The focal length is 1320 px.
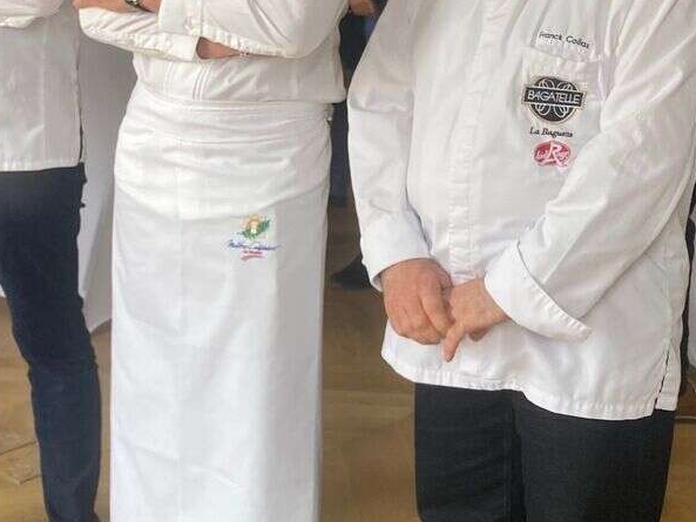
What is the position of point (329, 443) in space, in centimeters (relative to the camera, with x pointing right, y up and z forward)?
(-5, -47, 348)

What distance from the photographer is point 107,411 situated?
3.59 m

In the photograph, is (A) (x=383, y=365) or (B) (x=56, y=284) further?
(A) (x=383, y=365)

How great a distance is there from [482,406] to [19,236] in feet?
2.90

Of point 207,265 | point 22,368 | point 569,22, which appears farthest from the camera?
point 22,368

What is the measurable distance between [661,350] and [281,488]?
663 mm

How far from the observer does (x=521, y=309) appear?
1.73 meters

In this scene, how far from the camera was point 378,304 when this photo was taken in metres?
4.72

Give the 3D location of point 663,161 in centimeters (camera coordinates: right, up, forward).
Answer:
(39, 13, 170)

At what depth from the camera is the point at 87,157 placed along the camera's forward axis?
3.76 metres

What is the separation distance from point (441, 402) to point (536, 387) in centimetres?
21

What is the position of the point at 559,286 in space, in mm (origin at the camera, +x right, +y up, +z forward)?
(266, -31, 1713)

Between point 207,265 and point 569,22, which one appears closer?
point 569,22

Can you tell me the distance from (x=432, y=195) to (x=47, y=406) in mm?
949

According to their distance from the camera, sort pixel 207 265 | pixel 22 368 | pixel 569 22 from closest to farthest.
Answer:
pixel 569 22, pixel 207 265, pixel 22 368

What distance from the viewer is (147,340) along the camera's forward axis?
2.16m

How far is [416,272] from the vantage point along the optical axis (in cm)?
184

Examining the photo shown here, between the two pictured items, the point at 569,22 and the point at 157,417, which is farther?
the point at 157,417

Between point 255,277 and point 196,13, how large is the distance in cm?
42

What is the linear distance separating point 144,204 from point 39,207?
12.0 inches

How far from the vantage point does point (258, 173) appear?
2.00m

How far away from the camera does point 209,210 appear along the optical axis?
6.66 ft

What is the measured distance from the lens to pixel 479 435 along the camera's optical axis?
1977mm
